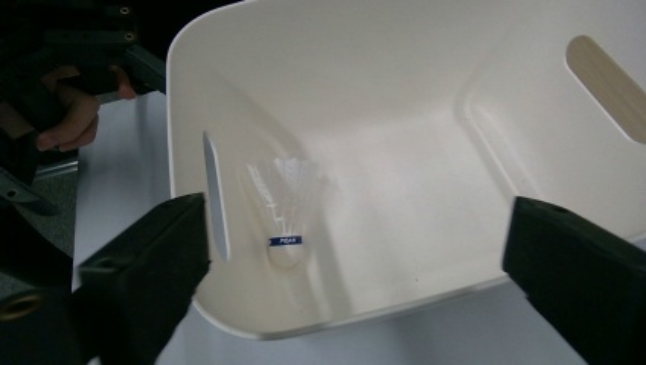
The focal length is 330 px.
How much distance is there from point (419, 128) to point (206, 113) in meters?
0.20

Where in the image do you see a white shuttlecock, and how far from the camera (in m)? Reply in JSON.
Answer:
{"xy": [285, 204], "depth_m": 0.275}

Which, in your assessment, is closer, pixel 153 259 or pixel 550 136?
pixel 153 259

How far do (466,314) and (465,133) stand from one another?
161 mm

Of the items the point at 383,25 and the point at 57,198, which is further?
the point at 57,198

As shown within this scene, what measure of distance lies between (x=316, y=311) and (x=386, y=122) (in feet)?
0.59

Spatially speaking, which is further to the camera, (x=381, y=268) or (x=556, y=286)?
(x=381, y=268)

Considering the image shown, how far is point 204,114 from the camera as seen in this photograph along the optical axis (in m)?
0.20

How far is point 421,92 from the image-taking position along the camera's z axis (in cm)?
29.9

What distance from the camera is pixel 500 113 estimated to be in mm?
297

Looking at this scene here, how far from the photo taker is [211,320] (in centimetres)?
11.3

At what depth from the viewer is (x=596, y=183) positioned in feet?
0.74

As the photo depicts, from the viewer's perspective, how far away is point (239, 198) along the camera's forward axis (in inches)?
8.99

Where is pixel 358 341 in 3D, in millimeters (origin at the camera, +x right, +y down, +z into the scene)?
(27, 115, 240)

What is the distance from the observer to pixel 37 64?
0.20 m

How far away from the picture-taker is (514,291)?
248mm

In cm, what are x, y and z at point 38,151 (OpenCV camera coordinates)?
(-20.7, -2.4, 24.0)

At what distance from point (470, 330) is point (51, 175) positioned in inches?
54.23
